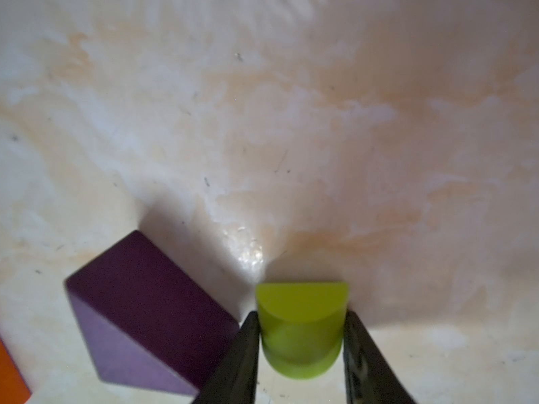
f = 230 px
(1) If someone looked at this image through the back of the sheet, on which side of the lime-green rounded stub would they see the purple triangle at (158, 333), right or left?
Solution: right
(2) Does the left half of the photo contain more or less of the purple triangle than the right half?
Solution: more
